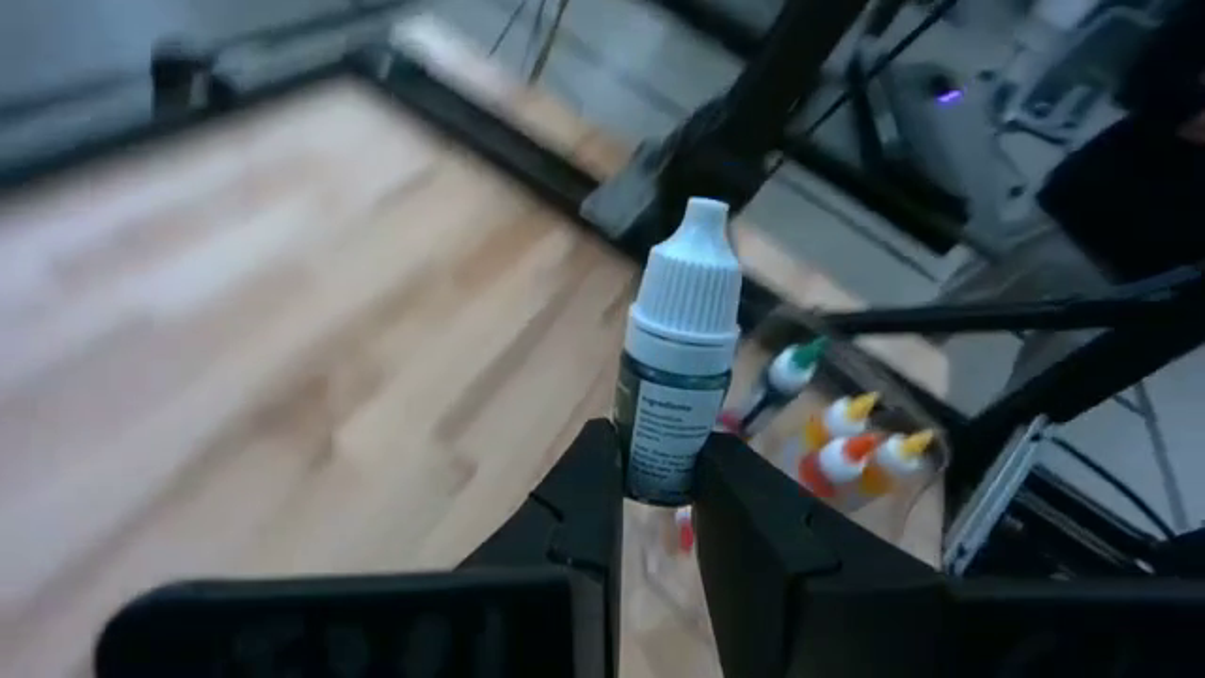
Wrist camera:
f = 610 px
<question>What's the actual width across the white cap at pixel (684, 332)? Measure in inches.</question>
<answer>0.6 inches</answer>
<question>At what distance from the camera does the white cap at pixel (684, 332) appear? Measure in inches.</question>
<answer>3.4 inches</answer>
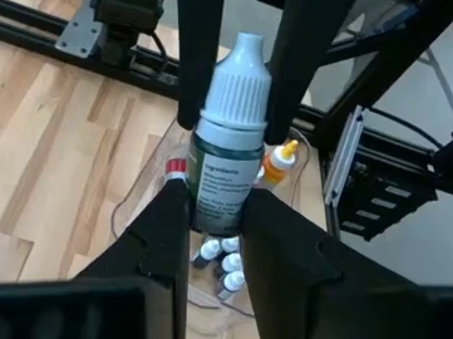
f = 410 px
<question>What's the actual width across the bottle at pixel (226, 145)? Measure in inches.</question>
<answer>0.6 inches</answer>
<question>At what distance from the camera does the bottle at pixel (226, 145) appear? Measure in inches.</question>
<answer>3.5 inches</answer>
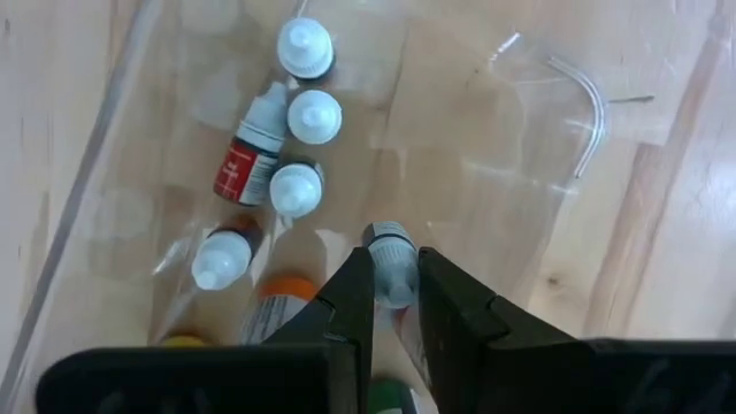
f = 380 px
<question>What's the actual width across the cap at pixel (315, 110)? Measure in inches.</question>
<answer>0.7 inches</answer>
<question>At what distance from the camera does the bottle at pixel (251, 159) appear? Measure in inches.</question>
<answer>5.3 inches</answer>
